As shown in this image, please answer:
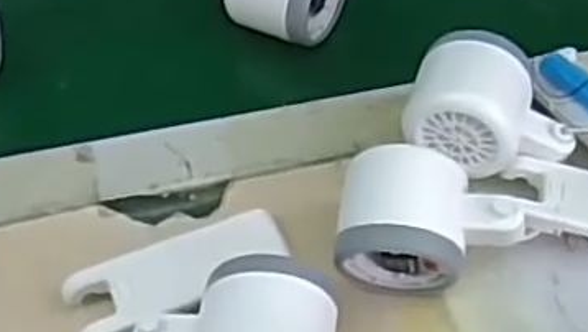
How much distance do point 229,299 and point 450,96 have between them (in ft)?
0.463

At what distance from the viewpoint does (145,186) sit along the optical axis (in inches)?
20.53

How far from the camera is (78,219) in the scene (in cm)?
50.3

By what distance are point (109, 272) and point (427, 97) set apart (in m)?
0.170

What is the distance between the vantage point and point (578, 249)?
477mm

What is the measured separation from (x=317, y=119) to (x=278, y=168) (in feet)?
0.122

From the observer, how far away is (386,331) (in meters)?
0.463

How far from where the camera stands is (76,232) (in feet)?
1.639

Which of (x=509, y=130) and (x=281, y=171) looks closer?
(x=509, y=130)

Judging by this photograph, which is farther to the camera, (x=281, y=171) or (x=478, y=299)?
(x=281, y=171)

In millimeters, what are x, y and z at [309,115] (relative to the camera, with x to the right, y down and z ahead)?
(9, -27, 535)

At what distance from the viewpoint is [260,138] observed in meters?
0.530

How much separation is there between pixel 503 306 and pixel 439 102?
100mm

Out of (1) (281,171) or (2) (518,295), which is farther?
(1) (281,171)

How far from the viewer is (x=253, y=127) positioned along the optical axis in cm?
53.4

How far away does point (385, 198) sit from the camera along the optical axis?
1.488ft

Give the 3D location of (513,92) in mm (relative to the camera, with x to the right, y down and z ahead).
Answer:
(108, -36, 479)

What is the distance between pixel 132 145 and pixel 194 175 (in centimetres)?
3.9

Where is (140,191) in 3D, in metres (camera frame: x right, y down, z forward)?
(-0.078, 0.013, 0.520)

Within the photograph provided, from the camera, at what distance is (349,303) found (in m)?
0.473

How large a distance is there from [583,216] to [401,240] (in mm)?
93
